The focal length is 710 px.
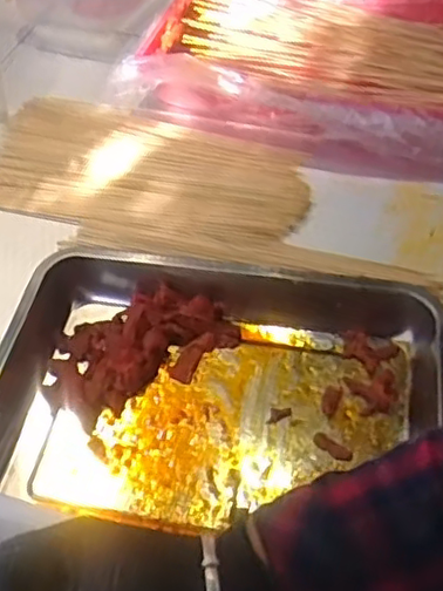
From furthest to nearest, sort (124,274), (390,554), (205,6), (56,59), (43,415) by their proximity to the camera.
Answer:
(56,59)
(205,6)
(124,274)
(43,415)
(390,554)

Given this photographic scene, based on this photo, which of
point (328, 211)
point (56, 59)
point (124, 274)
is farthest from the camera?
point (56, 59)

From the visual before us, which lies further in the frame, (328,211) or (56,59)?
(56,59)

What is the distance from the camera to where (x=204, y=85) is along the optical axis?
745 mm

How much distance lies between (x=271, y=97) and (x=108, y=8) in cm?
37.3

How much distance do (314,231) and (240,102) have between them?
0.17 metres

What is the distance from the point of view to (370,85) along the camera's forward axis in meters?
0.78

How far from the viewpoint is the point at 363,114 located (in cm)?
72.0

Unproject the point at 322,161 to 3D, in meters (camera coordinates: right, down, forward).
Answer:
(0.109, -0.145, 0.765)

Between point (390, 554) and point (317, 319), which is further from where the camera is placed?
point (317, 319)

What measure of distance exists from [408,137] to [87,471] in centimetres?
44.3

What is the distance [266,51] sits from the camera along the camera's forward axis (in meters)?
0.82

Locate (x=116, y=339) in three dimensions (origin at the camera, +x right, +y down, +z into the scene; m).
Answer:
(-0.089, 0.036, 0.604)

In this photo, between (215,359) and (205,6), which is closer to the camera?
(215,359)

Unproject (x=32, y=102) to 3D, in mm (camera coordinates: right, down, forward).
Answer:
(-226, -230, 828)

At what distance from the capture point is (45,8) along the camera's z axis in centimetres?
95.4

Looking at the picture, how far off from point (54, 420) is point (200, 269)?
0.571 feet

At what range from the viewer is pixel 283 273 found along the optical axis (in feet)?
2.00

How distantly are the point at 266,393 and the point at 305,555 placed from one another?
0.24 meters

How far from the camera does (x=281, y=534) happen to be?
358mm

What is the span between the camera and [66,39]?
0.95 metres

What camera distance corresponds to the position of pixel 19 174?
75.3 centimetres

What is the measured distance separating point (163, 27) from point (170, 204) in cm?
23.8
